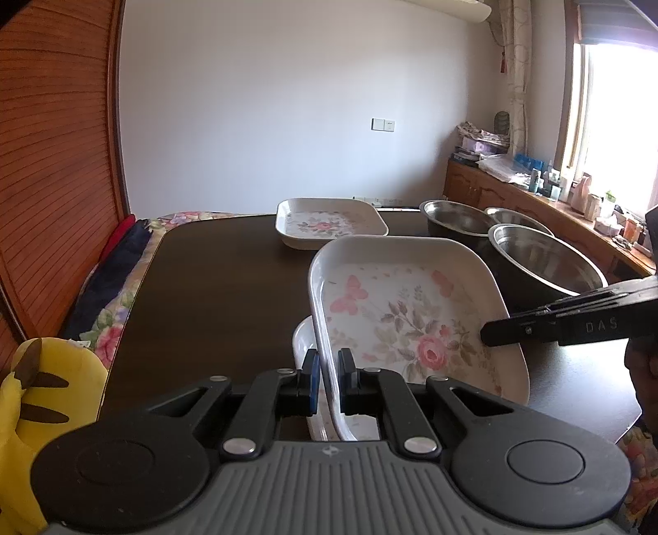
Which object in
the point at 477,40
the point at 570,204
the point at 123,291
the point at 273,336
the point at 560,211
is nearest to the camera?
the point at 273,336

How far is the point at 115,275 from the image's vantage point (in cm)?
73.5

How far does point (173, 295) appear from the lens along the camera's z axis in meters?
0.29

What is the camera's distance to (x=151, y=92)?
57.76 inches

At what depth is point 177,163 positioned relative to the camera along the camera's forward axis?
1.79 m

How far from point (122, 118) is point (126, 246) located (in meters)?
1.39

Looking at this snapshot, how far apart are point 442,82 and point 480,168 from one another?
0.71 metres

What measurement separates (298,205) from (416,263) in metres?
0.29

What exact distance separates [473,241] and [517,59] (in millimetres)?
2098

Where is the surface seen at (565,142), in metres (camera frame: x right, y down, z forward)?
(1.476, -0.888, 1.348)

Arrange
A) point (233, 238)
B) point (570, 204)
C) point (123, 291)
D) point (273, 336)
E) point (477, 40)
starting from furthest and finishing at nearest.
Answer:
point (477, 40) > point (570, 204) > point (123, 291) > point (233, 238) > point (273, 336)

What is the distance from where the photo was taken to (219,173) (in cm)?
189.6

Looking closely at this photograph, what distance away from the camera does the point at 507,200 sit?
1.57 meters

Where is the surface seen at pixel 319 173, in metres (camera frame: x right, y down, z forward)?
(-0.086, -0.767, 2.037)

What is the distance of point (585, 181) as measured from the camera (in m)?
1.14

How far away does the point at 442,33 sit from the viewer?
1.55 meters

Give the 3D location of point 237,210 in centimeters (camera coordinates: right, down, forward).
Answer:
(-66.7, -52.1, 206.7)

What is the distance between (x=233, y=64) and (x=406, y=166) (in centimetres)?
142.6

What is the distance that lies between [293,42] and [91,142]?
1457 mm

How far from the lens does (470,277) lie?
21.9 cm

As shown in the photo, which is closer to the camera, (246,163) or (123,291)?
(123,291)

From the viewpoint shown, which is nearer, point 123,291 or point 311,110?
point 123,291
